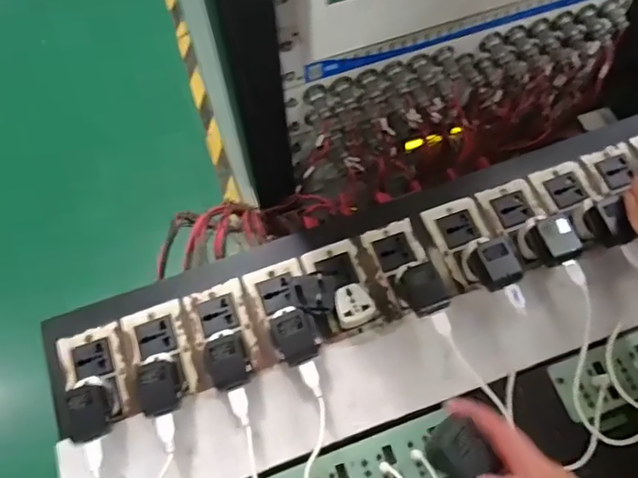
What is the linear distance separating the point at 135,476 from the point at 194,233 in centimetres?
28.9

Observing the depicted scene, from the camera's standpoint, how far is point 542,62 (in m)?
0.72

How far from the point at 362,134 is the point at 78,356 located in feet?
1.45

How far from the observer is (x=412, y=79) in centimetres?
69.2

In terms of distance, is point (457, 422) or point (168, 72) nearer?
point (457, 422)

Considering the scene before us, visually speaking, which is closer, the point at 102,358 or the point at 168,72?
the point at 102,358

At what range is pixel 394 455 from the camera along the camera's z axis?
1.808ft

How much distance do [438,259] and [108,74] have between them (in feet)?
3.96

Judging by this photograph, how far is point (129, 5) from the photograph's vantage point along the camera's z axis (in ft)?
4.89

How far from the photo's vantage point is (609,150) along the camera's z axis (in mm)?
675

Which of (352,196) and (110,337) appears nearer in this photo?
(110,337)

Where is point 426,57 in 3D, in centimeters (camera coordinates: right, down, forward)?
(13.3, -22.5, 68.1)

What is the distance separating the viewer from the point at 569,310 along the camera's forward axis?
1.904 feet

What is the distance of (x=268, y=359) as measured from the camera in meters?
0.58

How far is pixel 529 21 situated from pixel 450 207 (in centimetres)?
26.5

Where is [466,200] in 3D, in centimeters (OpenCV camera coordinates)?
(17.6, -4.6, 65.5)

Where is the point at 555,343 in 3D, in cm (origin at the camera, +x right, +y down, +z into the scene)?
(24.3, 10.7, 56.5)

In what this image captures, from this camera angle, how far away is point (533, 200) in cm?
64.8

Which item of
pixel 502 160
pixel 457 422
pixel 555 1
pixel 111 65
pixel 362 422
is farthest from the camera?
pixel 111 65

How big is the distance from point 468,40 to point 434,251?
279mm

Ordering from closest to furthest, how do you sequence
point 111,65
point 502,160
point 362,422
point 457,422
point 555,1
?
1. point 457,422
2. point 362,422
3. point 555,1
4. point 502,160
5. point 111,65

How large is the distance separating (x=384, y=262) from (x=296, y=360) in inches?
6.31

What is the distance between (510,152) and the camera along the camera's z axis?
2.784 feet
